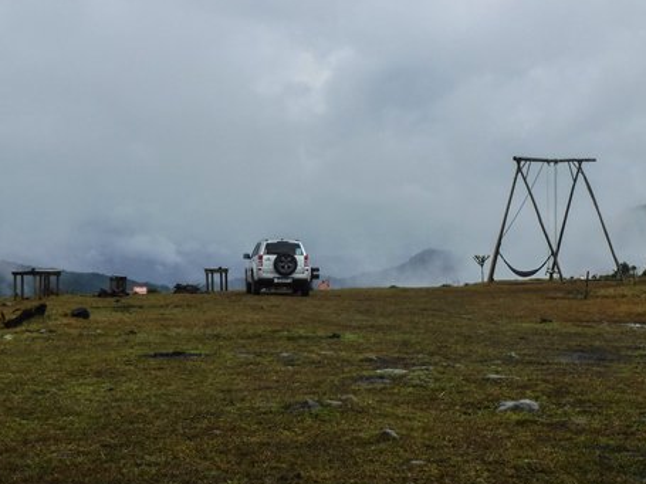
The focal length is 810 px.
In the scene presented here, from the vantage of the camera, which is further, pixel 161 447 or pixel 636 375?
pixel 636 375

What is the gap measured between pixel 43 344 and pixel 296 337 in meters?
4.87

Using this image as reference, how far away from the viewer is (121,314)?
24.0 metres

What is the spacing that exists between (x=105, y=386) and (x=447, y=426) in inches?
182

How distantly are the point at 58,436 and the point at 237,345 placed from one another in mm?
7622

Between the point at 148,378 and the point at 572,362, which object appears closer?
the point at 148,378

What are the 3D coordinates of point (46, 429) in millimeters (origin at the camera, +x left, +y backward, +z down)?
(2645, -7854, 1792)

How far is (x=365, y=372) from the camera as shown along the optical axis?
1144cm

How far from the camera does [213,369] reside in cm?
1177

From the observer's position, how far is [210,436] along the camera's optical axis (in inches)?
293

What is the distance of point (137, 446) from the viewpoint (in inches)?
279

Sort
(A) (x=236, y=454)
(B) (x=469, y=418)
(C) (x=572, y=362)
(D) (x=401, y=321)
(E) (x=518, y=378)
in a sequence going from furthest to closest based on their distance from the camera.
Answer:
(D) (x=401, y=321) > (C) (x=572, y=362) > (E) (x=518, y=378) > (B) (x=469, y=418) > (A) (x=236, y=454)

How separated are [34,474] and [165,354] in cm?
734

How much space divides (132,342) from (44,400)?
626 centimetres

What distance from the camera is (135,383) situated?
10494 millimetres

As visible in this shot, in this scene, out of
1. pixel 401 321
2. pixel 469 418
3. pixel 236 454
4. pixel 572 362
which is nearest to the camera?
pixel 236 454

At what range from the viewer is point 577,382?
416 inches

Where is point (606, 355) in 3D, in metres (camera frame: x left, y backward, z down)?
(-4.93, -14.03, 1.97)

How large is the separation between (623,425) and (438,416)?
5.93 ft

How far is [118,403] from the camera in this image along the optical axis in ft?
30.0

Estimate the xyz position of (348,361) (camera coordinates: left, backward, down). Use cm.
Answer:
(-40, -1276, 187)

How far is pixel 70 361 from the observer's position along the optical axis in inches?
505

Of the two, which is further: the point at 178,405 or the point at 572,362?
the point at 572,362
